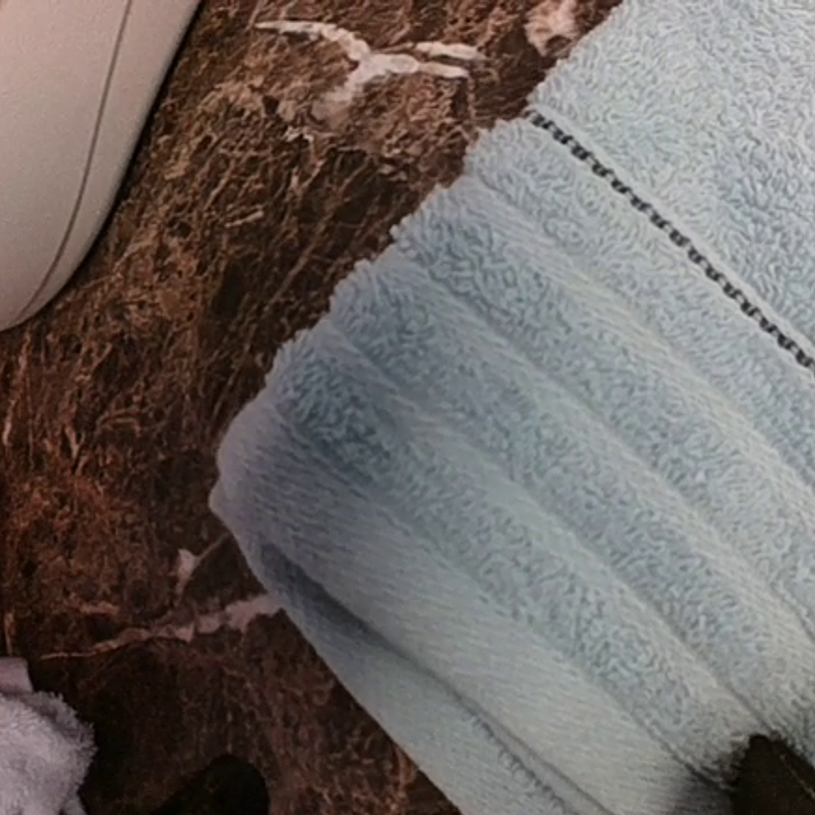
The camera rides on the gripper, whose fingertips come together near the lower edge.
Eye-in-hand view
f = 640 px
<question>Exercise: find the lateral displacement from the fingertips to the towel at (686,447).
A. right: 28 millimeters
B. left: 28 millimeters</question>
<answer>A</answer>
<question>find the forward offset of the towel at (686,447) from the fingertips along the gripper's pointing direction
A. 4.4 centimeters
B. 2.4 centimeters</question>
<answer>B</answer>
